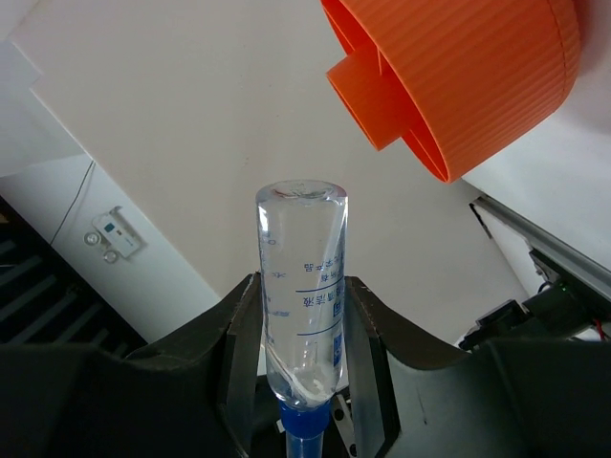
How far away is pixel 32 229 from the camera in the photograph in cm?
224.0

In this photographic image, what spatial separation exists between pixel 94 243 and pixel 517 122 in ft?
8.09

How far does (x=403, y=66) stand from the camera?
0.18 meters

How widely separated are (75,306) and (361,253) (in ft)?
6.97

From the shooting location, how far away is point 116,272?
229.8 cm

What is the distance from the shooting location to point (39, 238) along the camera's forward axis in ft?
7.36

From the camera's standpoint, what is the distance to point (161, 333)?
2.42 meters

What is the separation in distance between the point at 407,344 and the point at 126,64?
0.75m

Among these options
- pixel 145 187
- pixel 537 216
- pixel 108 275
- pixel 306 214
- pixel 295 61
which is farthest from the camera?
pixel 108 275

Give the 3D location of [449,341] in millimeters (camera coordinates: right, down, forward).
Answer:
(326, 255, 849)

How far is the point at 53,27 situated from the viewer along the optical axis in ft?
2.11

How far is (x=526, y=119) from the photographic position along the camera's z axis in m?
0.20

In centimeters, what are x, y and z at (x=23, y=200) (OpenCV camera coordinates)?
(-165.3, -16.8, 216.9)

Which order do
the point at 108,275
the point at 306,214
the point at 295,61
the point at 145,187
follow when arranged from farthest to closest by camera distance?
the point at 108,275 > the point at 145,187 > the point at 295,61 > the point at 306,214

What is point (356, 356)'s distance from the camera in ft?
0.33

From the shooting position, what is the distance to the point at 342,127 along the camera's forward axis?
70.1 centimetres

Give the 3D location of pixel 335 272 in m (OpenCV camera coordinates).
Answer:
(0.011, 0.016, 0.135)

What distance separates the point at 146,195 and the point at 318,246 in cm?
69.2

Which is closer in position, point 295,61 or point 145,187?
point 295,61

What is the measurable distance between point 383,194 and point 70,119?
2.006ft

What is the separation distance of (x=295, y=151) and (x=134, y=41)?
0.34 m

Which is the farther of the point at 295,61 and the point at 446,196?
the point at 446,196
